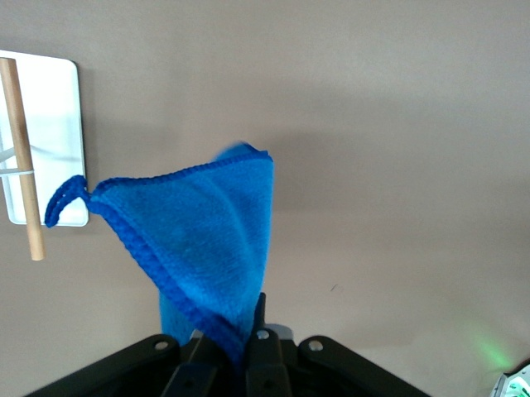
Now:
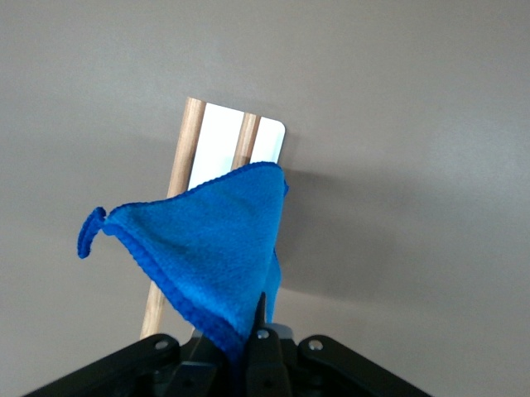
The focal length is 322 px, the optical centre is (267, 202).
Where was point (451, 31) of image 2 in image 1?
out of view
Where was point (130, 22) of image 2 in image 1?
out of view
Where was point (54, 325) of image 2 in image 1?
out of view
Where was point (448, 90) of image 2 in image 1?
[207, 15]
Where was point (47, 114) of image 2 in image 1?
out of view
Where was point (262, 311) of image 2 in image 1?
on the gripper
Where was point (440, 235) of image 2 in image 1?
[232, 136]
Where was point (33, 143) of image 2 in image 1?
out of view
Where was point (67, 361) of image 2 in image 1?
out of view
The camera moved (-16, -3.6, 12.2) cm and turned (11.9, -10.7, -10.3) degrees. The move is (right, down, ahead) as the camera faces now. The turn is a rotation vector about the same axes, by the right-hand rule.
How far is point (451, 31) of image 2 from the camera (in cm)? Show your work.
Match in image 1: out of view, so can't triangulate
Depth ≈ 34.2 cm
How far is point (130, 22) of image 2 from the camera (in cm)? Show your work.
Match in image 1: out of view, so can't triangulate
Depth ≈ 35.5 cm
